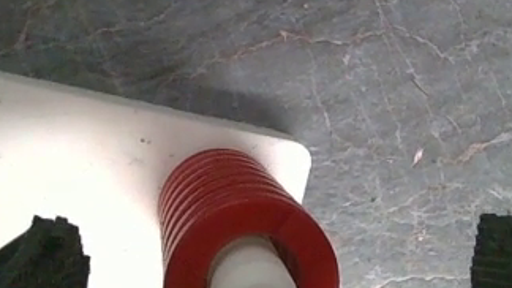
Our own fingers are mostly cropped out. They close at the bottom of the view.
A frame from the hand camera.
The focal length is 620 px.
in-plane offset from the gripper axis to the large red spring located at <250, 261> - Left: 6mm and up: 2mm
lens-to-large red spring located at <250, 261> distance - 96mm
